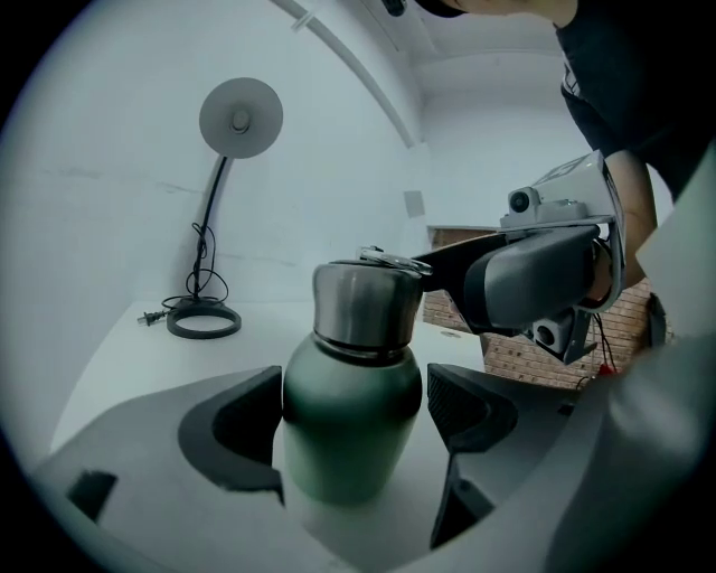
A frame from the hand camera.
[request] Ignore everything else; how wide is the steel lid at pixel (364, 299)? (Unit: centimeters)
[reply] 5.4 centimeters
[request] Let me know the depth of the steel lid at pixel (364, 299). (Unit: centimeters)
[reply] 7.7 centimeters
